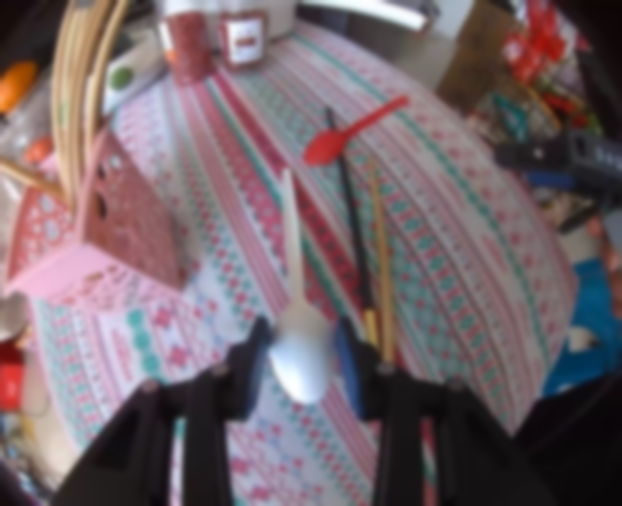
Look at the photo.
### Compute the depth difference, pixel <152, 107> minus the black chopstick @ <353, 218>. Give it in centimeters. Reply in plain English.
Pixel <152, 107> sits 3.4 cm further back.

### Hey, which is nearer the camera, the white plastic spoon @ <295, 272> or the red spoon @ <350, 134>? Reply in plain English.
Should be the white plastic spoon.

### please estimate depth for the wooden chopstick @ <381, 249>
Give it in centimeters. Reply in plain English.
I'd estimate 16.1 cm.

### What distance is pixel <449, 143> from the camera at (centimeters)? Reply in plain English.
The camera is 21.2 cm from pixel <449, 143>.

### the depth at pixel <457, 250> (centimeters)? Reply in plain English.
Pixel <457, 250> sits about 16.9 cm away.

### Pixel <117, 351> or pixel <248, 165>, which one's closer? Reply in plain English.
Pixel <117, 351> is closer to the camera.

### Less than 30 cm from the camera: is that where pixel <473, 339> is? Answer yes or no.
Yes

